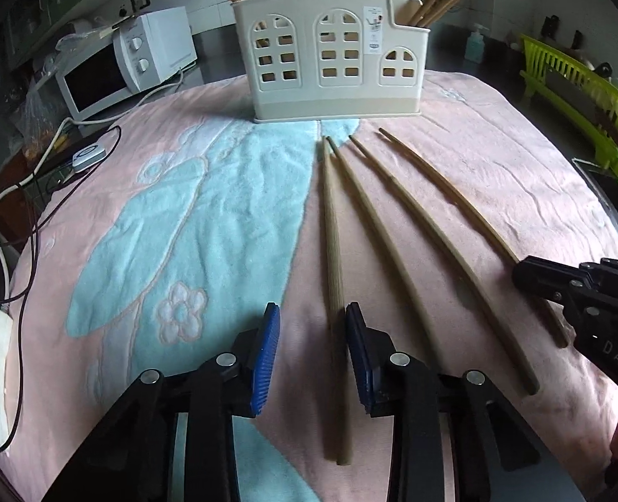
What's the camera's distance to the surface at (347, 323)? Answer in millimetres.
115 millimetres
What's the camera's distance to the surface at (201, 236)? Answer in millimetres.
167 millimetres
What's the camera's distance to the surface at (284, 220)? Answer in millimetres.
169 millimetres
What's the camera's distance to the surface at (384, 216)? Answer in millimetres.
163 millimetres
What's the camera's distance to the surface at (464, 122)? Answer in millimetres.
239 millimetres
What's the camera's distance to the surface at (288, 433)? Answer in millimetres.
97 millimetres
